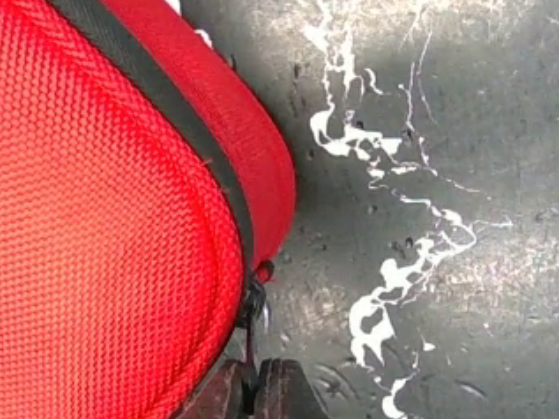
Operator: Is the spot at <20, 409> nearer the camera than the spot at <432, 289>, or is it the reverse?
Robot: For the spot at <20, 409> versus the spot at <432, 289>, closer to the camera is the spot at <20, 409>.
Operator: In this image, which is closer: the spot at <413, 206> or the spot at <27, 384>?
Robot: Checking the spot at <413, 206> against the spot at <27, 384>, the one with less depth is the spot at <27, 384>.
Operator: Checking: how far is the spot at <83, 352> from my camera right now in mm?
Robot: The camera is separated from the spot at <83, 352> by 150 millimeters.
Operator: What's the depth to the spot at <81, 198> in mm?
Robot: Along the camera's viewing axis, the spot at <81, 198> is 143 millimeters out.
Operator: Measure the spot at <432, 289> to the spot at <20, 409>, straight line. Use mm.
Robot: distance from the spot at <432, 289> to the spot at <20, 409> is roughly 149 millimeters
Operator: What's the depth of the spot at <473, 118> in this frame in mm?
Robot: The distance from the camera to the spot at <473, 118> is 235 millimeters.
